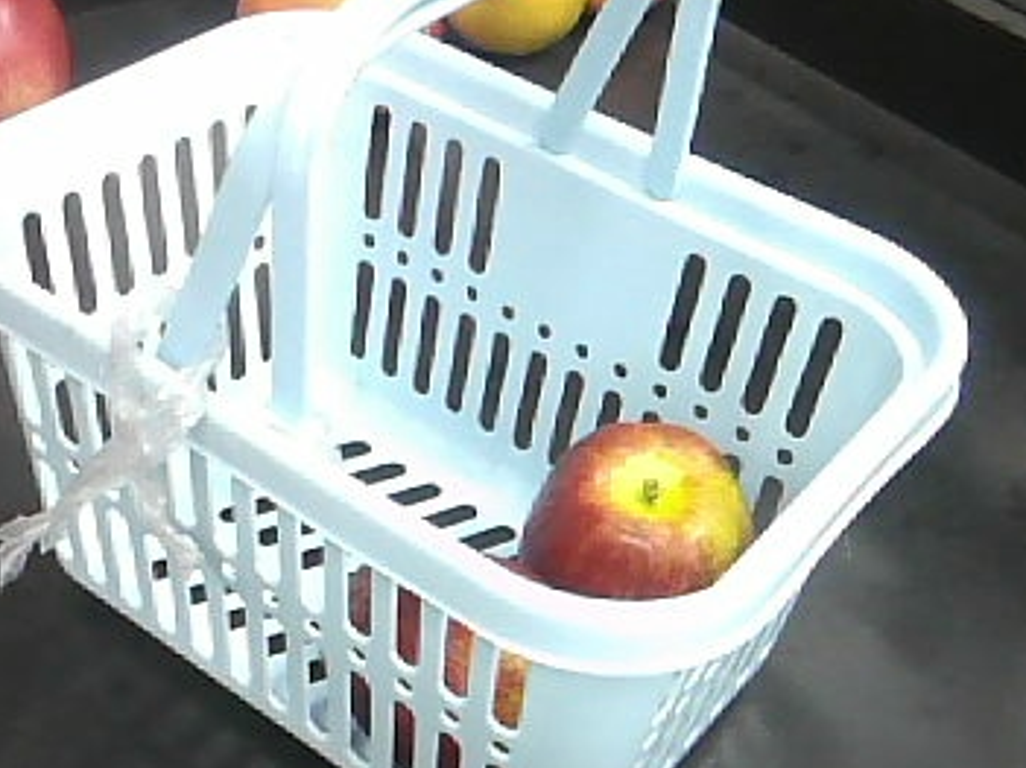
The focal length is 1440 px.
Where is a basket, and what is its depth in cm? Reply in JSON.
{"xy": [314, 275], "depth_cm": 32.4}
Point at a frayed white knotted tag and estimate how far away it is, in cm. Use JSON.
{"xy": [156, 413], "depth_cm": 34.9}
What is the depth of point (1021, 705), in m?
0.51
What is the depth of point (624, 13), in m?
0.42
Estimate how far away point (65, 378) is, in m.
0.40
